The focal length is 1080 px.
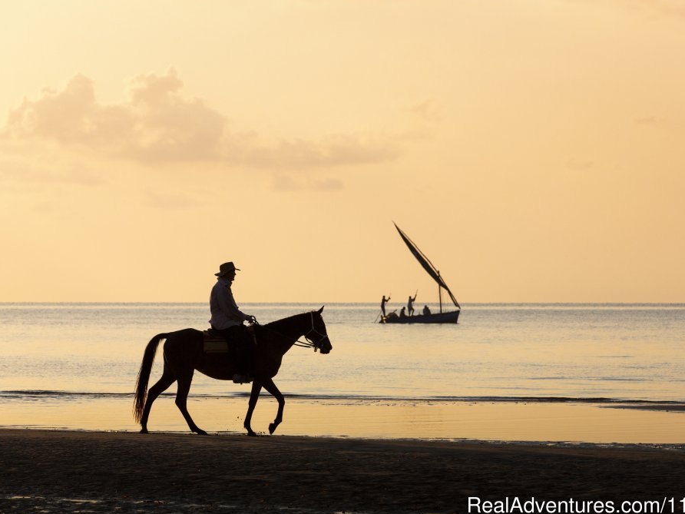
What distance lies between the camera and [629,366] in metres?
51.9

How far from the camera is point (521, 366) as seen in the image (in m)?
51.3

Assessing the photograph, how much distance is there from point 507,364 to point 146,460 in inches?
1590

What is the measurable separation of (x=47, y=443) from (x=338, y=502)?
257 inches

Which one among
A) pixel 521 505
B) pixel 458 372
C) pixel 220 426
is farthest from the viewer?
pixel 458 372

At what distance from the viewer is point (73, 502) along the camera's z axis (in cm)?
1174

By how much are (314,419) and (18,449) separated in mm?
9989

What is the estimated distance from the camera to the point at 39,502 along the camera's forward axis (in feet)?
38.4

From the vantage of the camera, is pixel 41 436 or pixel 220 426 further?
pixel 220 426

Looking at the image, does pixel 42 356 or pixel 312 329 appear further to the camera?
pixel 42 356

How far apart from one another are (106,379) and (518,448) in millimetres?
27704

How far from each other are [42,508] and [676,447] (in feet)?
38.1

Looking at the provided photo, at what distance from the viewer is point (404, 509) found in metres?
11.4

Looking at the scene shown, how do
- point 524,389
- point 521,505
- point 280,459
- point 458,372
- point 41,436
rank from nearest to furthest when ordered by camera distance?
point 521,505 < point 280,459 < point 41,436 < point 524,389 < point 458,372

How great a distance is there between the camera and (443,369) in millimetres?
50205

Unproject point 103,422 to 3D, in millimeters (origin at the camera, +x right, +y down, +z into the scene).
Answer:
(-5344, 3690, 24145)

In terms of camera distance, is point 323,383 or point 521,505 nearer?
point 521,505

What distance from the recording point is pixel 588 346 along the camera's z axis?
77621 millimetres

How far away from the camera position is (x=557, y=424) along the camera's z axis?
23.9 m

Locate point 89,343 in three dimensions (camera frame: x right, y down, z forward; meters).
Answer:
(-18.75, 6.43, 80.10)

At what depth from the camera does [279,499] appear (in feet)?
39.3

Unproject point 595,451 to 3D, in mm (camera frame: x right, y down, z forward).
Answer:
(3896, 2992, 16553)

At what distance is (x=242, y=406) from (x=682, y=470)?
1606cm
